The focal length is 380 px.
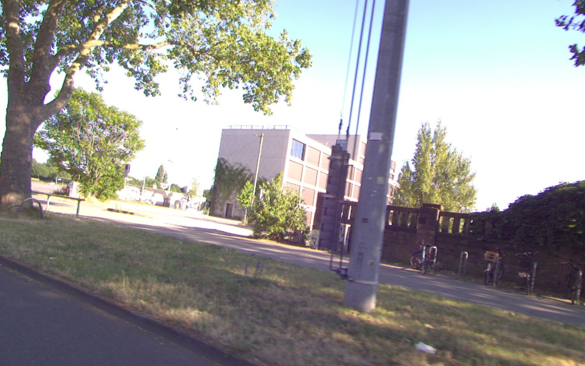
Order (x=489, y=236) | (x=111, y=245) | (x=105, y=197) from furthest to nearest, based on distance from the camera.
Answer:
(x=105, y=197) > (x=489, y=236) > (x=111, y=245)

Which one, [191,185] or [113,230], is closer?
[113,230]

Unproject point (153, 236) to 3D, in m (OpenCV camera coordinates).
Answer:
(-4.40, 1.66, 12.38)

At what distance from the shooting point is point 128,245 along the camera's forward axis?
8.95m

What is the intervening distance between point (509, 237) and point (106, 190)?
3468 centimetres

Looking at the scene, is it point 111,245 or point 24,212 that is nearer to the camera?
point 111,245

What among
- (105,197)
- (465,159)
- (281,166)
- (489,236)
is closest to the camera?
(489,236)

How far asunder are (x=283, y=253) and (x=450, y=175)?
18748 millimetres

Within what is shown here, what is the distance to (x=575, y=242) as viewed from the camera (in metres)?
11.4

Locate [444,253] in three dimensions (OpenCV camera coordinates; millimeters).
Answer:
(5660, 2523, 13761)

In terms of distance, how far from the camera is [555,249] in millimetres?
11570

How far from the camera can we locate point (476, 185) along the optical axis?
2511cm

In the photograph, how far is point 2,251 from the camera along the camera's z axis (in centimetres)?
672

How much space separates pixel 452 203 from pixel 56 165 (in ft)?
114

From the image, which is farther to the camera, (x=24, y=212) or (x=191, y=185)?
(x=191, y=185)

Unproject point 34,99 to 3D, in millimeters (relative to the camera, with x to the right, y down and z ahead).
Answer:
(-8892, -2734, 14053)

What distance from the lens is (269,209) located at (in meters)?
17.2

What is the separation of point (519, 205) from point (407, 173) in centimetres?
1437

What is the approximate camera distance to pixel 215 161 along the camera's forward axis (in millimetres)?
66472

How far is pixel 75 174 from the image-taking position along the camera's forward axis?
1421 inches

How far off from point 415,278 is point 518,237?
179 inches

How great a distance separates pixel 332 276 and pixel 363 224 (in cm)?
298

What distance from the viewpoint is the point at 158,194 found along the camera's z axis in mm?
57304
